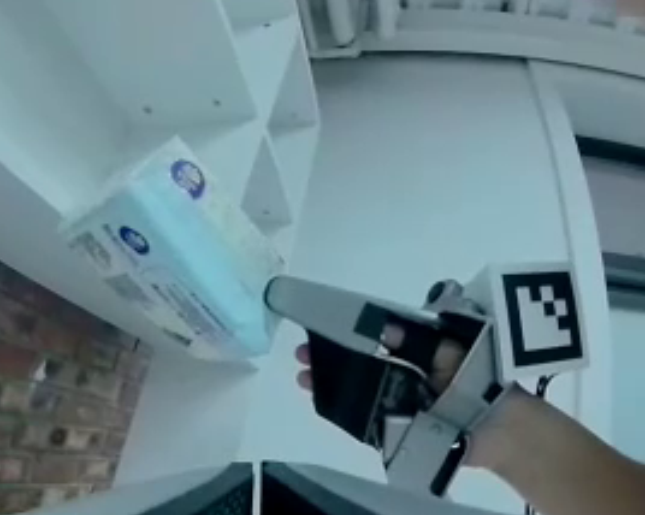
[request] What distance is point [395, 203] from the camera at (cm)?
[reply] Around 121.3 cm.
[request] What's the distance from my viewpoint to point [480, 157] (cm)?
[reply] The depth is 126.7 cm.
[request] how far point [398, 37] from point [395, 203]
[cm]
[reply] Approximately 85.1 cm.
[request] From the camera, how far is point [306, 169] (cm)?
[reply] The depth is 87.7 cm.
[request] What's the 3D distance point [480, 157] to point [306, 169] (cm)?
[reply] About 73.0 cm, straight-line.
[request] please estimate depth for point [398, 37]
[cm]
[reply] Roughly 150.7 cm from the viewpoint.
[request] Who's closer to the camera, point [297, 198] or point [441, 470]?
[reply] Point [441, 470] is closer to the camera.
